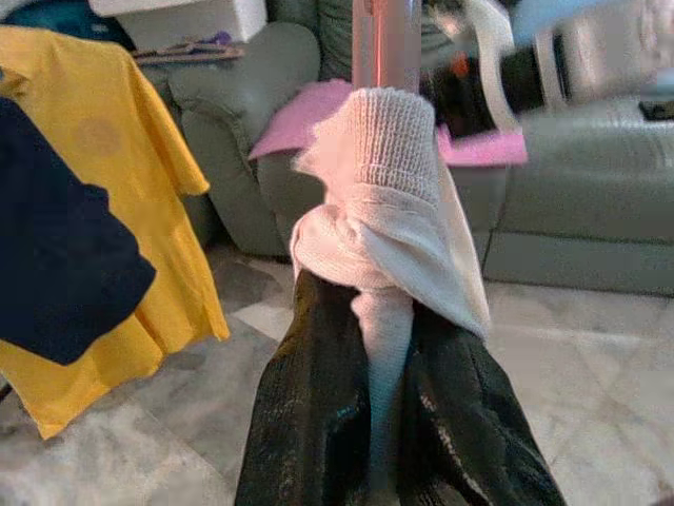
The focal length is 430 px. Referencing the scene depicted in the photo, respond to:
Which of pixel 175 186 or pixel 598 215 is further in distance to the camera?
pixel 598 215

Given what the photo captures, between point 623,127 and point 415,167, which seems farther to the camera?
point 623,127

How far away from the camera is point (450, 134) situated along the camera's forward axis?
12.43 inches

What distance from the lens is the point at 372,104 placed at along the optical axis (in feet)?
0.247

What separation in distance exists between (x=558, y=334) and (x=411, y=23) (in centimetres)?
108.4

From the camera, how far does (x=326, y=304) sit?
67 millimetres

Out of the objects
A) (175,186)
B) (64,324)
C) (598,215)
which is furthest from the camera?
(598,215)

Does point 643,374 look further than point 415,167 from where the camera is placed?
Yes

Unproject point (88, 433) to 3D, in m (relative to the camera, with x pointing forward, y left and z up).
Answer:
(0.885, 0.526, -0.381)

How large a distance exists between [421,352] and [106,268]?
2.049 ft

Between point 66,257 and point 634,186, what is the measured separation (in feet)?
3.242

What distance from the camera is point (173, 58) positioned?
0.922m

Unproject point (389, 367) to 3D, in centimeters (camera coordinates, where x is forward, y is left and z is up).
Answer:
(6.4, -0.8, -1.7)

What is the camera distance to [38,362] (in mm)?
676

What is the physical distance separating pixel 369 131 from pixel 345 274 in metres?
0.025

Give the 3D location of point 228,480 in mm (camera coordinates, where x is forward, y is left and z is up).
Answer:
(801, 212, -432)

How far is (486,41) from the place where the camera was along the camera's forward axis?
28.9cm

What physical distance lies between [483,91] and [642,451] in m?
0.873

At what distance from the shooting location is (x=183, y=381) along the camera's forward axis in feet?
3.155

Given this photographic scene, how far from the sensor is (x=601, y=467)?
79.9cm

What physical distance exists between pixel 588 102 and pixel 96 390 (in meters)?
0.897

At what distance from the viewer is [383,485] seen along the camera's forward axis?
6.5 cm

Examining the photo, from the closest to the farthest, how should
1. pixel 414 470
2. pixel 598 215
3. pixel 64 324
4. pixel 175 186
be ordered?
pixel 414 470 < pixel 64 324 < pixel 175 186 < pixel 598 215
